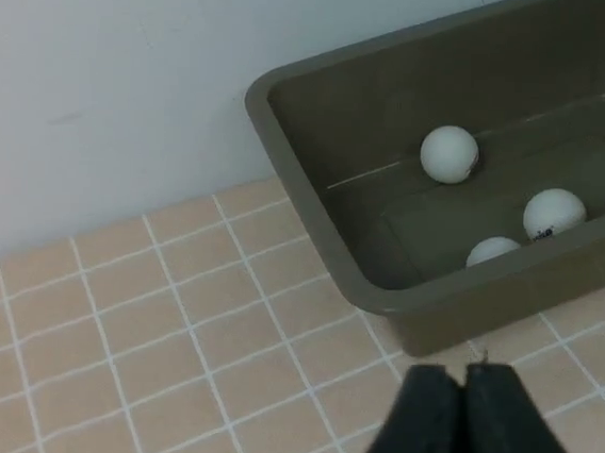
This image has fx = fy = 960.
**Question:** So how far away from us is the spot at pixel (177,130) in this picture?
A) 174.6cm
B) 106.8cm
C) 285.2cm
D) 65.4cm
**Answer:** D) 65.4cm

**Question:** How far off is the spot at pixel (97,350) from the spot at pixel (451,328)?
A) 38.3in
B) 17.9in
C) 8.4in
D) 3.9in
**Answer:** C) 8.4in

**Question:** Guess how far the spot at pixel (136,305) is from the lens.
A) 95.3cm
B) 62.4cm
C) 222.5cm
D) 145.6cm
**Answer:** B) 62.4cm

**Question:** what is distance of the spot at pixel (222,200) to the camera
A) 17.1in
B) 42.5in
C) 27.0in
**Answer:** C) 27.0in

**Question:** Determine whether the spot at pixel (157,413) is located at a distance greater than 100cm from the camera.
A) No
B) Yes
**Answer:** A) No

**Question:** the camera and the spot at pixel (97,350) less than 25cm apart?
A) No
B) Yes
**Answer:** A) No

